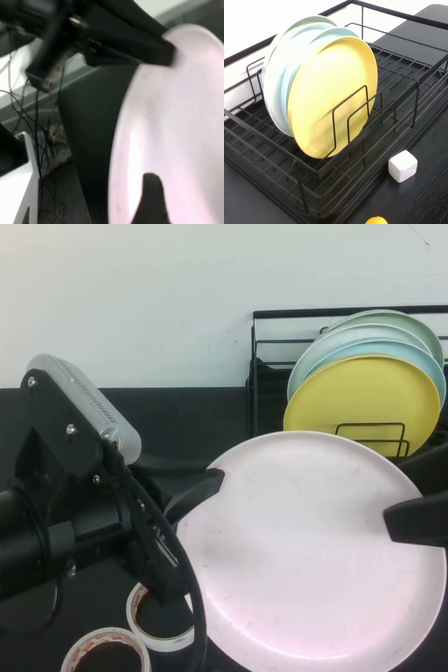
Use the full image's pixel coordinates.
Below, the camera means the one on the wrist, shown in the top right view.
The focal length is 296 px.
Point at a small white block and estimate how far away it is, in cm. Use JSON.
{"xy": [403, 166], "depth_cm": 46.8}
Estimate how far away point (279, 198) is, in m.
0.45
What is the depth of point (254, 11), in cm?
54.2
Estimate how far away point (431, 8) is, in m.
1.03
